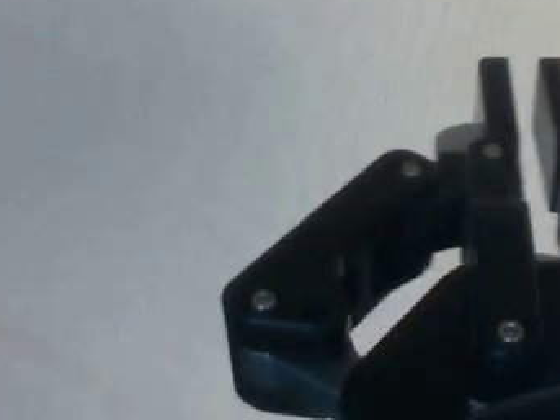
Q1. Point [87, 393] is how far from the camera, in centimetres? Roughly is fine. Format: JSON
A1. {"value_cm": 63}

Q2. So how far is point [190, 229] from point [360, 46], in centimetres? Roughly is fine. Format: JSON
A2. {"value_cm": 14}

Q3. What's the straight distance from point [10, 121] over to point [294, 61], in centimetres? Roughly is fine. Format: JSON
A3. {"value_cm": 14}

Q4. Need the farther of point [190, 229] and point [360, 46] from the camera. Format: JSON
A4. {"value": "point [190, 229]"}

